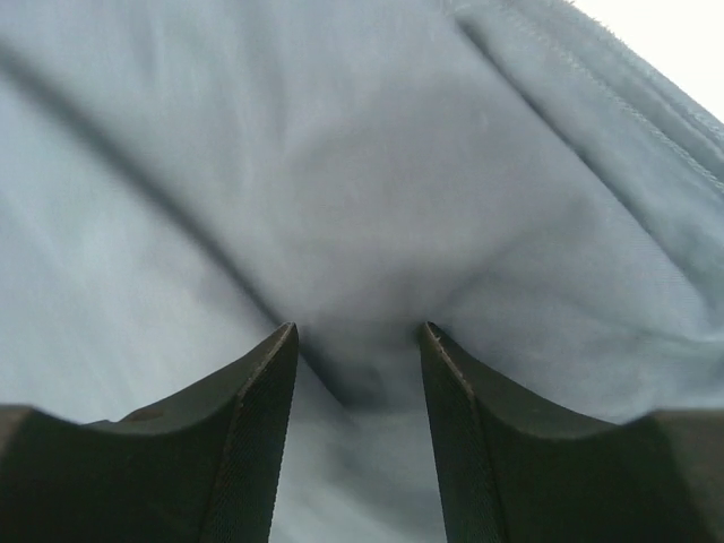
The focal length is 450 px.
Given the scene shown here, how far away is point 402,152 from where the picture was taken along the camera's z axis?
0.428 ft

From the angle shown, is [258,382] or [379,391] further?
[379,391]

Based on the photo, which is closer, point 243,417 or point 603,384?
point 243,417

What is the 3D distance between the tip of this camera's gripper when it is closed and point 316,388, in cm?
3.7

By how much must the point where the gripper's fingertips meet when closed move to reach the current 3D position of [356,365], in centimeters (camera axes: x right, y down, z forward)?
(-0.1, 1.4, 1.4)

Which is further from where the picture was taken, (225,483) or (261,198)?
(261,198)

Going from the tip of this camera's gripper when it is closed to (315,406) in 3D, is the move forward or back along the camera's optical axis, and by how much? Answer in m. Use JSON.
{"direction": "forward", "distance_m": 0.025}

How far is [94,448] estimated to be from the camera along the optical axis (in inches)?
1.71

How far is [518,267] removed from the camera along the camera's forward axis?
5.17 inches

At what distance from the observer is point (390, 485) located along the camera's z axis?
0.583 ft

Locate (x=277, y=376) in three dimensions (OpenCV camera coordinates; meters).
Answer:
(-0.022, 0.026, 0.116)

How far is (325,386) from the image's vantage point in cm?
17.2

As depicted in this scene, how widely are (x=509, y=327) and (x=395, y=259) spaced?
0.138 ft

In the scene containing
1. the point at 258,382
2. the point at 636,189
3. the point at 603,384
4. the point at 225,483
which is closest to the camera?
the point at 225,483

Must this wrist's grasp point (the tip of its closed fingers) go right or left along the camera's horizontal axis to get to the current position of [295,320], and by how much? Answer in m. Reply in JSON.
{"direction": "left", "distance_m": 0.023}

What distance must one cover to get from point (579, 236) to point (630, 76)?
1.65 inches

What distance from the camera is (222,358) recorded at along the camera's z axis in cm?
17.2

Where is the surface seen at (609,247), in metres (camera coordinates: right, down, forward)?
(0.068, -0.008, 0.121)

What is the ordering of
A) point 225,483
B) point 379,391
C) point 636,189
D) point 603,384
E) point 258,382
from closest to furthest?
point 225,483 < point 258,382 < point 636,189 < point 603,384 < point 379,391

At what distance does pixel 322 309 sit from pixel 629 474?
122 mm

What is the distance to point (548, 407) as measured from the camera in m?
0.08

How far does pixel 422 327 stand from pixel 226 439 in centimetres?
8.4

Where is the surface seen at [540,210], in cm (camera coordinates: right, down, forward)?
(4.9, -1.8, 12.3)

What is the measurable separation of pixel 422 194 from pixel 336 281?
4.1 cm

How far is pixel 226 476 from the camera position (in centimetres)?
7.5

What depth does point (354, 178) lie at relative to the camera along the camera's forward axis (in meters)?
0.14

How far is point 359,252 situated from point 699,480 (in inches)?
4.58
